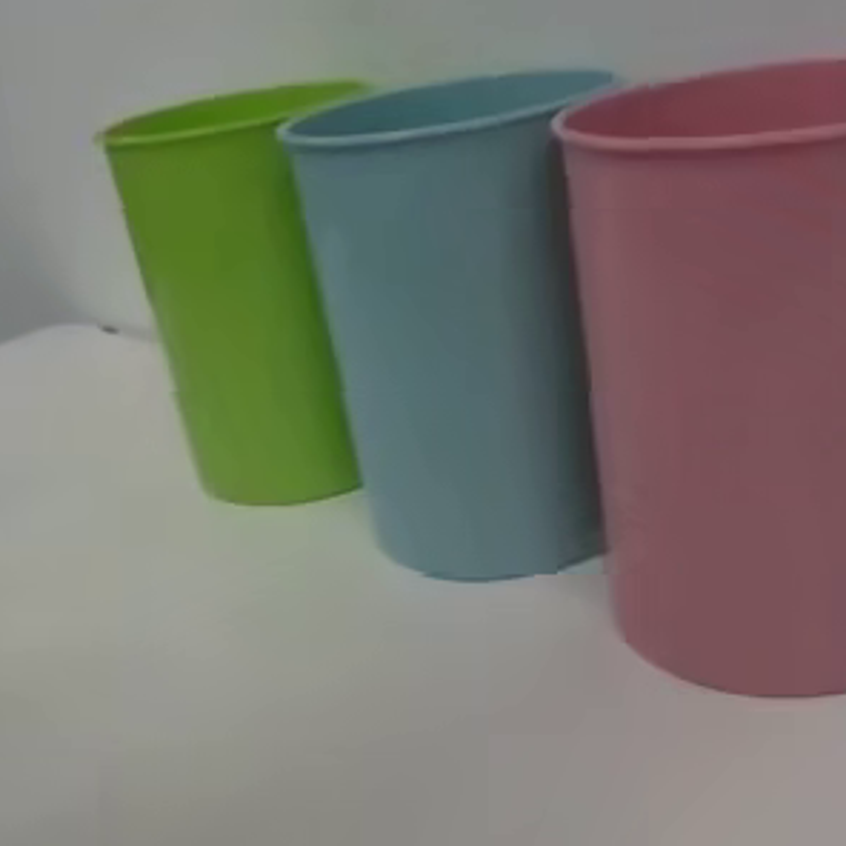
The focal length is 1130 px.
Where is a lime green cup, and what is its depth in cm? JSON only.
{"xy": [247, 292], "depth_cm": 62.0}
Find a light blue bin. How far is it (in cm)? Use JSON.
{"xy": [453, 321], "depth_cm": 50.7}
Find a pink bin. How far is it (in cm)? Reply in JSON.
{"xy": [795, 378], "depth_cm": 39.3}
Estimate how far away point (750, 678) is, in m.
0.464
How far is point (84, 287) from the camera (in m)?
1.113
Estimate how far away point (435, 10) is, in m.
0.626
